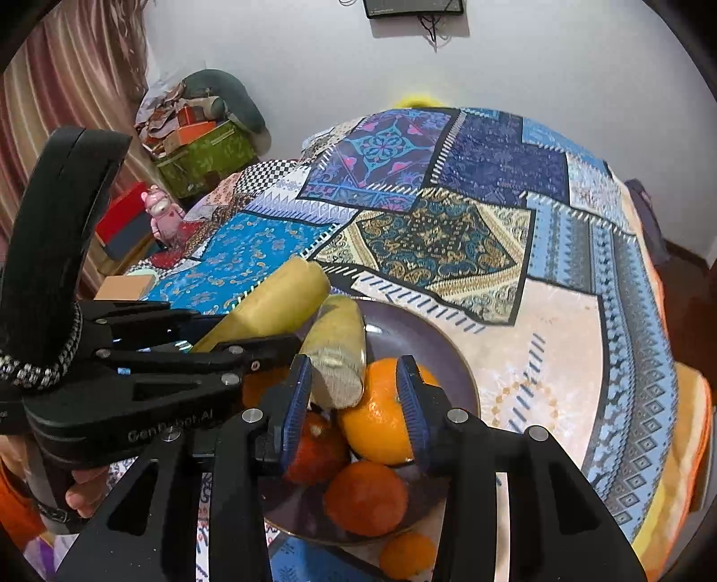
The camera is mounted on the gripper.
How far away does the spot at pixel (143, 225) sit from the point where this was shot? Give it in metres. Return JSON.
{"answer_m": 0.785}
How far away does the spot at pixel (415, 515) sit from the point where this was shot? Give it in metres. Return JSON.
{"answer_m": 0.128}
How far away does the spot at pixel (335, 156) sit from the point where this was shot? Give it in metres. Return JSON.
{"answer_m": 0.439}
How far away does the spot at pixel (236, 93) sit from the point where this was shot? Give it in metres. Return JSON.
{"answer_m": 1.077}
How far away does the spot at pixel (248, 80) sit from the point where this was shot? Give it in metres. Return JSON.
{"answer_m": 1.094}
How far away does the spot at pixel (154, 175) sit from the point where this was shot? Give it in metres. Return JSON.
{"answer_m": 1.205}
